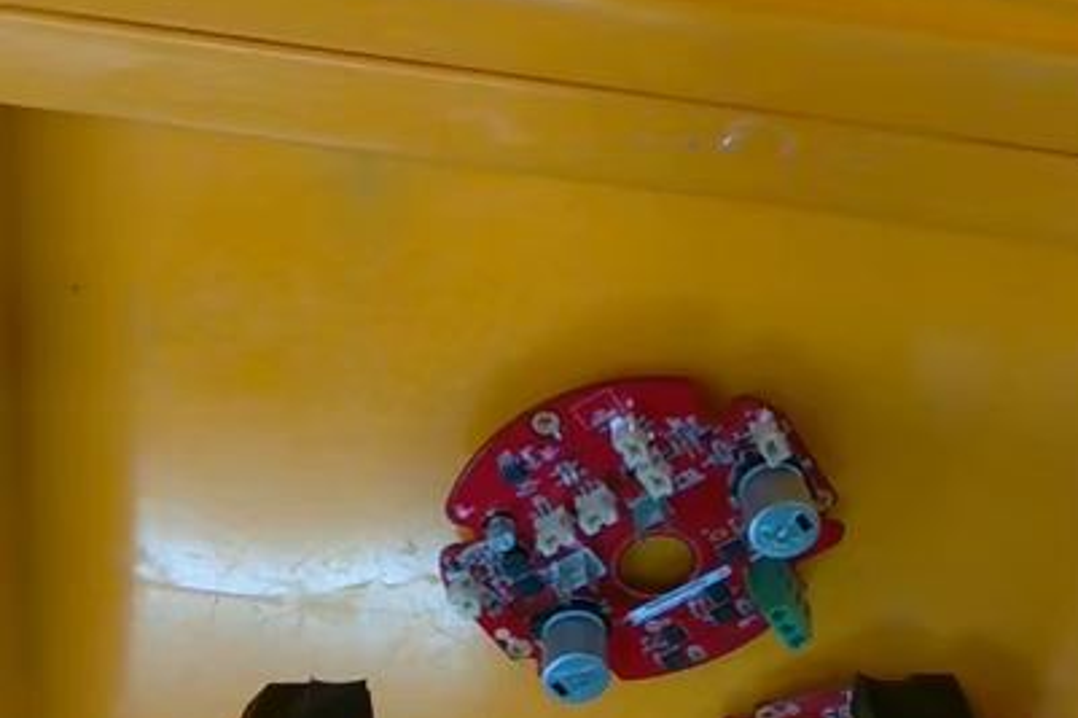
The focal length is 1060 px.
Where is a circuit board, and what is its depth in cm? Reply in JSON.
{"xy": [552, 504], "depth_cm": 24.2}
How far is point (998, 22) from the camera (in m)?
0.187
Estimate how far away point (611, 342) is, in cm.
24.4
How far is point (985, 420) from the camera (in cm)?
25.1
